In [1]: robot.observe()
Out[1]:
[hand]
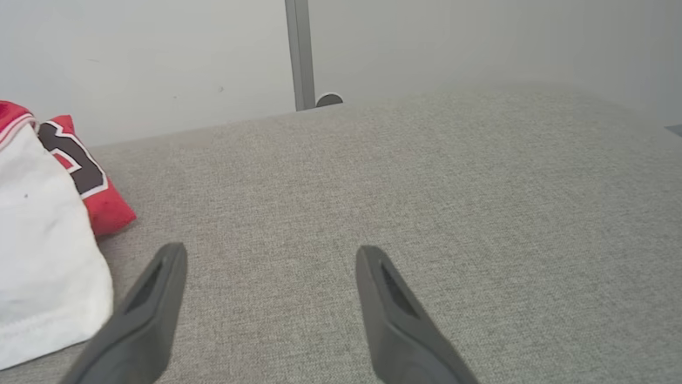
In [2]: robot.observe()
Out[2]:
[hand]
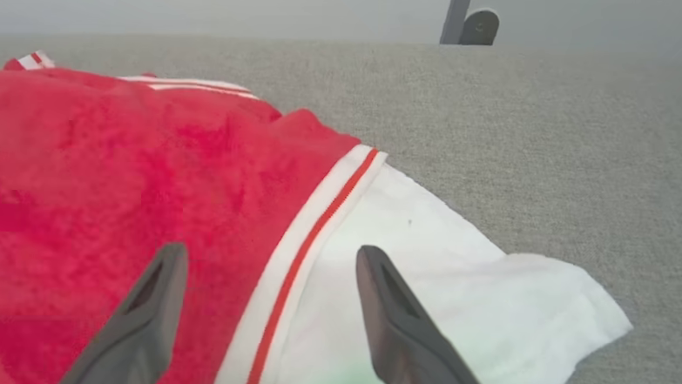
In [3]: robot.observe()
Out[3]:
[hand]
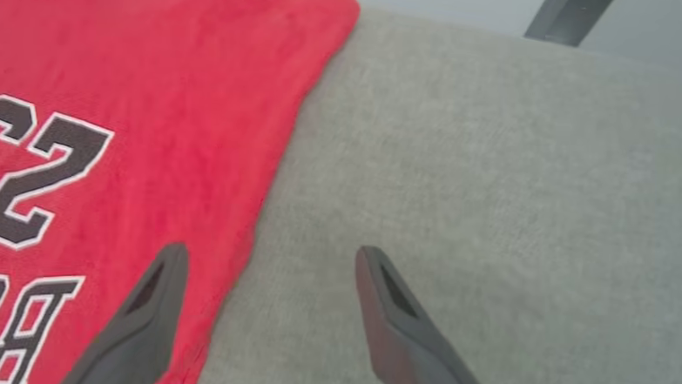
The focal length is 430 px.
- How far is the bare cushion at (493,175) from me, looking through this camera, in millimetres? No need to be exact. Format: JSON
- {"answer_mm": 255}
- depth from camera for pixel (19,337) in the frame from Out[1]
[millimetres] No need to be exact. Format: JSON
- {"answer_mm": 166}
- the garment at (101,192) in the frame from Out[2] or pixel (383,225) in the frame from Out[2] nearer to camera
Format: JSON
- {"answer": "garment at (101,192) in the frame from Out[2]"}
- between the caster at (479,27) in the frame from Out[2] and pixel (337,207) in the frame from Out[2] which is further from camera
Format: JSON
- {"answer": "caster at (479,27) in the frame from Out[2]"}
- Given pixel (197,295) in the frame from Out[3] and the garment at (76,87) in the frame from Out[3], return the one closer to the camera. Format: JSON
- {"answer": "pixel (197,295) in the frame from Out[3]"}
